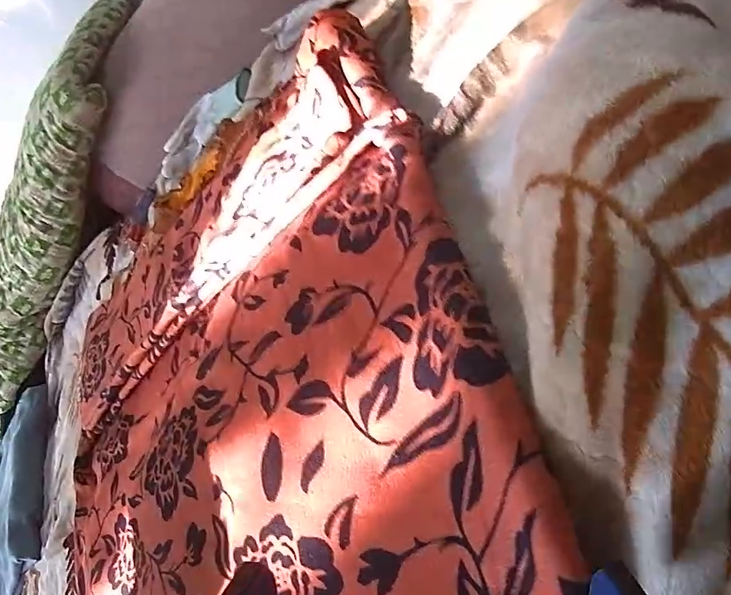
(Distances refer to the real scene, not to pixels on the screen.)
distance from the point at (186, 60) to the point at (686, 338) is roughly 0.67 m
The camera sees the point at (675, 346) at a depth of 0.12 m.
The direct distance between the point at (261, 524) and the point at (575, 455) works out to 0.16 m.
The distance from the point at (675, 346) to the point at (21, 283) is 0.90 m.
